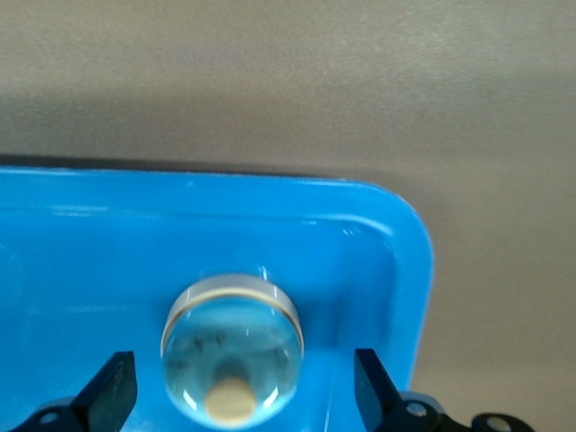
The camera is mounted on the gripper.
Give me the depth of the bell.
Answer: 14.2 centimetres
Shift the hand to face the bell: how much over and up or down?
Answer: Left: 0.3 centimetres, up: 1.3 centimetres
